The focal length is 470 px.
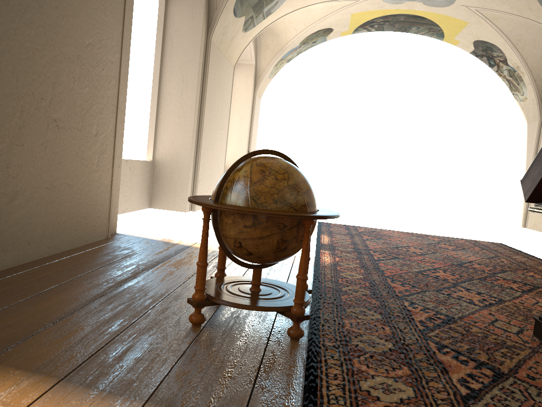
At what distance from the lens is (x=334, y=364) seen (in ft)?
10.4

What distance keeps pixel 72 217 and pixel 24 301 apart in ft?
7.32

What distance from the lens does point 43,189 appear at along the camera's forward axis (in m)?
5.19

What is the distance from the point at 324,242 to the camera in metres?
8.60

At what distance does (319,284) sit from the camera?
17.7ft

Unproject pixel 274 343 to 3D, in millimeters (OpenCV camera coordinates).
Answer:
(26, 973, 3509)

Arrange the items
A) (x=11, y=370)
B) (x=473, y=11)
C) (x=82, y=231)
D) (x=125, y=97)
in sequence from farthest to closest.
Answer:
(x=473, y=11) > (x=125, y=97) > (x=82, y=231) > (x=11, y=370)

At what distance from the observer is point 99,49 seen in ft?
19.9

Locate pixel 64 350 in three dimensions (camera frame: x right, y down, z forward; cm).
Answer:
(-132, 88, 300)

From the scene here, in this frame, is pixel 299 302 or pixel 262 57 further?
pixel 262 57

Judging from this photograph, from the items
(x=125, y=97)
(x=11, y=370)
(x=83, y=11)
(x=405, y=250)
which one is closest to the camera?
(x=11, y=370)

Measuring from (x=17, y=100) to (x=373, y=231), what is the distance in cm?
851

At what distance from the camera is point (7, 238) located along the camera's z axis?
4.68 m

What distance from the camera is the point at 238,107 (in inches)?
739

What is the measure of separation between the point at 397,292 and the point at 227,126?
32.8ft

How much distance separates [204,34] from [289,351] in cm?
944

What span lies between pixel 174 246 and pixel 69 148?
2.02m

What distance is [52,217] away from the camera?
5434 mm

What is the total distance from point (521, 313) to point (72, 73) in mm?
5735

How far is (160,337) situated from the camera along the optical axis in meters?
3.40

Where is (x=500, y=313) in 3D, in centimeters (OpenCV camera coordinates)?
(243, 106, 496)

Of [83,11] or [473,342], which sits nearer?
[473,342]

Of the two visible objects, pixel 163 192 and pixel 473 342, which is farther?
pixel 163 192
